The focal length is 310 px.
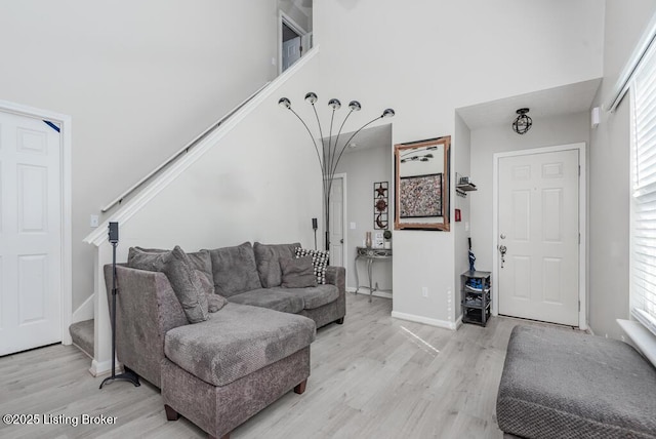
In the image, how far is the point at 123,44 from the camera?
138 inches

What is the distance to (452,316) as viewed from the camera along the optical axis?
139 inches

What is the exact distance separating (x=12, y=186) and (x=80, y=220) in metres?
0.58

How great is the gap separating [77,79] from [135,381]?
2.96 meters

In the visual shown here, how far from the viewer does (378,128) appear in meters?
4.24

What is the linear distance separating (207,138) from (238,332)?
2181 millimetres

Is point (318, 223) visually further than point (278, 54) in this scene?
No

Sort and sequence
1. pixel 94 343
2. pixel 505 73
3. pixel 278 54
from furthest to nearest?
pixel 278 54
pixel 505 73
pixel 94 343

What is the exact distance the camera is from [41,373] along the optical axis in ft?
8.04

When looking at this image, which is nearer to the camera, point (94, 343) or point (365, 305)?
point (94, 343)

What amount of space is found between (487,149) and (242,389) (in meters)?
4.01

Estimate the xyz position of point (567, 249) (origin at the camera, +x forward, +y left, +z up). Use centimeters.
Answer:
(368, -281, -36)

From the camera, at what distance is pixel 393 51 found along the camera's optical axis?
4.01 meters

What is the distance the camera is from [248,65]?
16.6 ft

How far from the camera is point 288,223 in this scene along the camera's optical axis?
13.8 feet

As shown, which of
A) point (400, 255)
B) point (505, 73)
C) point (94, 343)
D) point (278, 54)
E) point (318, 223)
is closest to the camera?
point (94, 343)

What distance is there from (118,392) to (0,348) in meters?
1.52

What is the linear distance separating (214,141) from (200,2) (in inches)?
97.1

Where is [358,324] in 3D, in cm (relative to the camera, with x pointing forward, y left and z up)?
(370, -36, -124)

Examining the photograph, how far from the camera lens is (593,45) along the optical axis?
9.29 ft

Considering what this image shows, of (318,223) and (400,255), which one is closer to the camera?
(400,255)

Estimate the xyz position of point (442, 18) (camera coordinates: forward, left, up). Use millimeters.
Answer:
(3629, -1325, 2323)

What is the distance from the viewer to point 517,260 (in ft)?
13.0
